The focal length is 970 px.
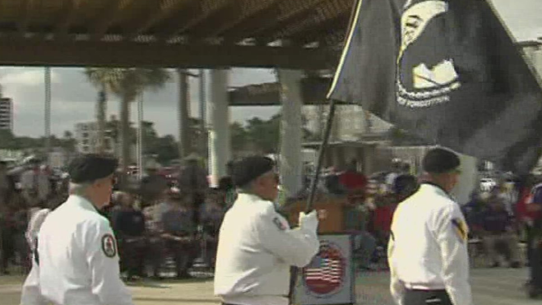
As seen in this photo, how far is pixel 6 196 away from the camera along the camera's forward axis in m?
16.0

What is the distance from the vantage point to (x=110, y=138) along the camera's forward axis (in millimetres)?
38105

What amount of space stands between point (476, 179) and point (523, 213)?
14.1 ft

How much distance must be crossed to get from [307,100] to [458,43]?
17.6 m

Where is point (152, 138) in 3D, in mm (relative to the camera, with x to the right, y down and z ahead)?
(-4391, -534, 35851)

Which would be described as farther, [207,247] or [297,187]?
[297,187]

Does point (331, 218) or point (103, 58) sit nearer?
point (331, 218)

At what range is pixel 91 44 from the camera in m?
20.1

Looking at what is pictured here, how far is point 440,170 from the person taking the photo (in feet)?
17.1

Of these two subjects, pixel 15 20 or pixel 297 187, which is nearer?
pixel 15 20

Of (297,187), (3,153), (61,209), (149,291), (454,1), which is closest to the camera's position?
(61,209)

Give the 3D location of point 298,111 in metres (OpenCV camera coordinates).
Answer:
(0.65, -0.97, 22.99)

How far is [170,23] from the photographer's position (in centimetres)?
1929

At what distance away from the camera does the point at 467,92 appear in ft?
16.3

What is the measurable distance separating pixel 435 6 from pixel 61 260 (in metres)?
2.38

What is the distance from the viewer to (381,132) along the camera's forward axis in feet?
83.6

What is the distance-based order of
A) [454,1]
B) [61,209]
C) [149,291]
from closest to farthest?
[61,209] < [454,1] < [149,291]

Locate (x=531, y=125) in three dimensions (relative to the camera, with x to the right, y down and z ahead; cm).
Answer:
(130, -14, 482)

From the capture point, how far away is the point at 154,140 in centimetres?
3619

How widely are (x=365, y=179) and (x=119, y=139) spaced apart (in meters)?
21.6

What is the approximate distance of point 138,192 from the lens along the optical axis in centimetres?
1695

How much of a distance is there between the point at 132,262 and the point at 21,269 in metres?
2.37

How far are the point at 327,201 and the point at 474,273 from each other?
269 cm
